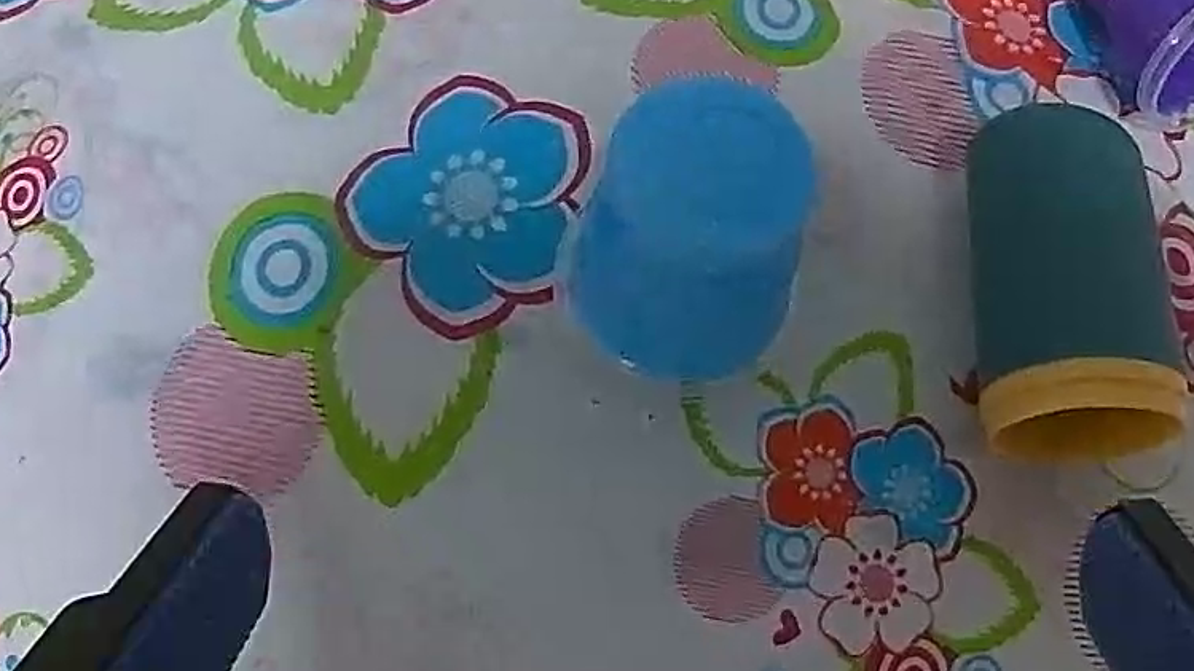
Prompt: Before grasping, the arm should get the purple cup at (1174, 5) into the image centre. Should the camera yaw right or left?
Response: Right.

Prompt: Would a line sliding down from the top of the photo reach the purple cup at (1174, 5) before the blue cup at (692, 225)?
Response: Yes.

Prompt: Shifting my gaze from the purple cup at (1174, 5) to the blue cup at (692, 225) in this shot, do my eyes move right or left?
Response: Left.

